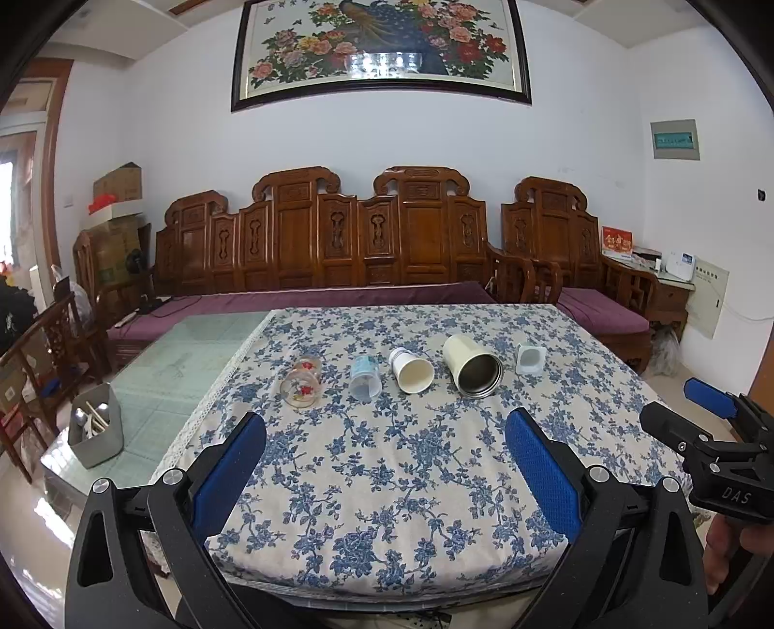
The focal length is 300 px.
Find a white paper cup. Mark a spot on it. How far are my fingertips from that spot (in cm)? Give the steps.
Where the fingertips would meet: at (385, 406), depth ≈ 13.1 cm
White paper cup: at (415, 374), depth ≈ 53.7 cm
Forward = object depth − fingertip depth = 53.7 − 13.1 = 40.6 cm
Right of the fingertips ≈ 5.3 cm
Down from the fingertips ≈ 4.9 cm
Distance = √(forward² + right² + down²) = √(40.6² + 5.3² + 4.9²) = 41.2 cm
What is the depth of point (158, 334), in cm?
105.6
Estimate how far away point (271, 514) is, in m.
0.304
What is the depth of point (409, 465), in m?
0.388
